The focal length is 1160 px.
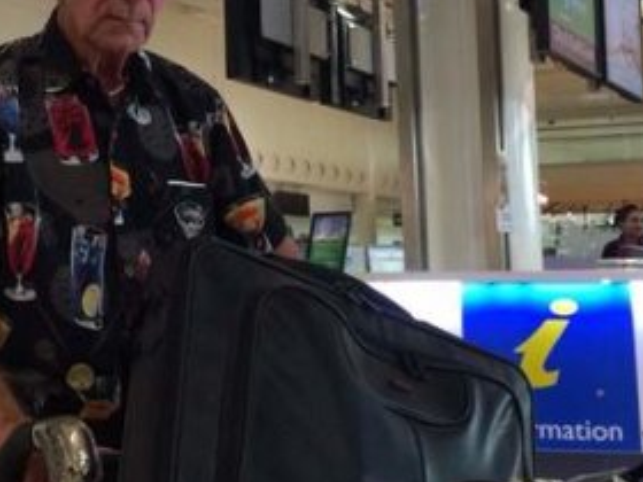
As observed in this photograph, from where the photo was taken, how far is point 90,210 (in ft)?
4.18

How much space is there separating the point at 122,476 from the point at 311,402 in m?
0.15

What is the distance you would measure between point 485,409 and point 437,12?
14.5 feet

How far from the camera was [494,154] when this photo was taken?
17.3 feet

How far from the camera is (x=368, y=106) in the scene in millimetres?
5438

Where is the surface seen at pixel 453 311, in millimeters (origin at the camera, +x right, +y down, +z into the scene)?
(515, 274, 4704)

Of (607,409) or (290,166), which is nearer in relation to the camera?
(607,409)

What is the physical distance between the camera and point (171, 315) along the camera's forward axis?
87 cm

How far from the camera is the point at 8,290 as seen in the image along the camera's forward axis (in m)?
1.24

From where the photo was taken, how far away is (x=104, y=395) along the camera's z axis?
49.9 inches

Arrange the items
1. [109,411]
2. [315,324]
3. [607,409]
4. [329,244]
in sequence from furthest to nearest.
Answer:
[329,244] > [607,409] > [109,411] > [315,324]

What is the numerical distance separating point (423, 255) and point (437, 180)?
36 centimetres

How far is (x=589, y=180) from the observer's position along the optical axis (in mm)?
27430

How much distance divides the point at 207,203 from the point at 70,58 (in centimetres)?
24

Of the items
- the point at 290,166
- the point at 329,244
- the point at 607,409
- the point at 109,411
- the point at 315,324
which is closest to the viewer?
the point at 315,324

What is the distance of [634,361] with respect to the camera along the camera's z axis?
4.68 m

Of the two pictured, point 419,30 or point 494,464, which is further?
point 419,30

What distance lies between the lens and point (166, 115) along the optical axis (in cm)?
140

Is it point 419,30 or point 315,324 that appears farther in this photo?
point 419,30

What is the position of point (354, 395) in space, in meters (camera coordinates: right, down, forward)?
(0.02, 0.12, 0.91)

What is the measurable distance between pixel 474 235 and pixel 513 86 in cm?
69

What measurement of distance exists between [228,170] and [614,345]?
346 centimetres

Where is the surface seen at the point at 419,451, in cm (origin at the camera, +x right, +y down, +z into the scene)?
(8, 16, 94)
